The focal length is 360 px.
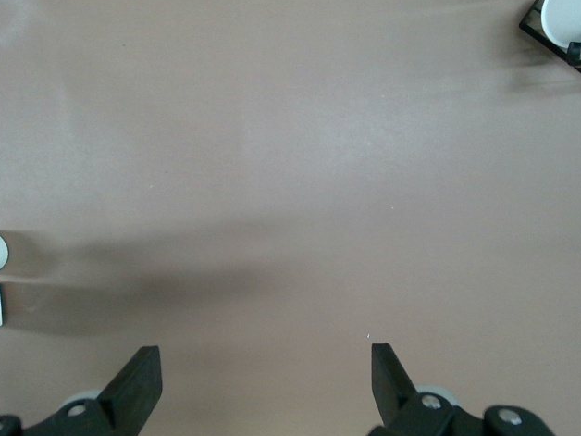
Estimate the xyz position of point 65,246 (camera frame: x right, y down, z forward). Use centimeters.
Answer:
(-39.2, 5.0, 62.0)

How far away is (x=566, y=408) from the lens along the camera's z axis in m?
0.627

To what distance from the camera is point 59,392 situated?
0.657m

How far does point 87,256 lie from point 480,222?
0.673m

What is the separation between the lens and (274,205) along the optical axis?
598mm

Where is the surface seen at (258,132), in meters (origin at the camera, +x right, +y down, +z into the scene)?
(-0.052, -0.138, 0.583)

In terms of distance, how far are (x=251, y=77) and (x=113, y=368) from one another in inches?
22.39

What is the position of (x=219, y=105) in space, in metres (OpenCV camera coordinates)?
(-0.115, -0.181, 0.580)

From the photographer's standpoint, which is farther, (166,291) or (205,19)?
(166,291)

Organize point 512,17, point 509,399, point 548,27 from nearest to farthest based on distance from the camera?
point 548,27
point 512,17
point 509,399

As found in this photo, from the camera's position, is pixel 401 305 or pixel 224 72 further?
pixel 401 305

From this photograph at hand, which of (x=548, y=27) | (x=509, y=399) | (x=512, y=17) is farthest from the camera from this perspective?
(x=509, y=399)

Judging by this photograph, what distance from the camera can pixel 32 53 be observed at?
57.9 cm

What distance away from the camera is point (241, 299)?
62.2cm

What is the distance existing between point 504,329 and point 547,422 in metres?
0.195

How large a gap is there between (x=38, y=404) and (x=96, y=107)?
0.555 meters

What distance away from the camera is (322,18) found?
55.7cm

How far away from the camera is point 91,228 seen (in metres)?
0.614

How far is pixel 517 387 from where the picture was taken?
625 millimetres

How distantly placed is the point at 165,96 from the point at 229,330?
0.409 metres

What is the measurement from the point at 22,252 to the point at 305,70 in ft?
1.895

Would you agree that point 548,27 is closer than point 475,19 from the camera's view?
Yes

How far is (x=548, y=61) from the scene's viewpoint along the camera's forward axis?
553 mm
